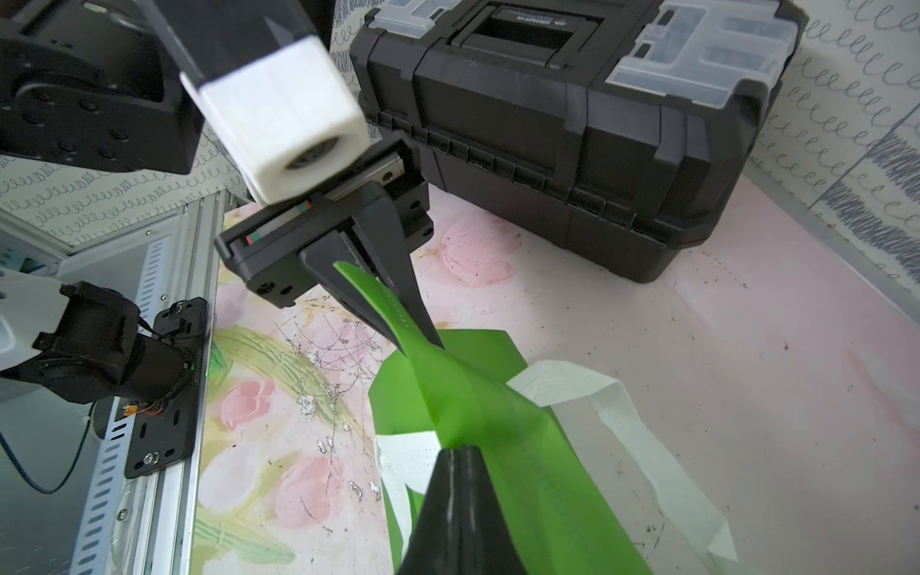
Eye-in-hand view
finger alignment to the black toolbox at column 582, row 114 (centimetres):
9.5 right; 8.4 up
the black toolbox forward separation from fingertips along the tool axis (centimetres):
21.3
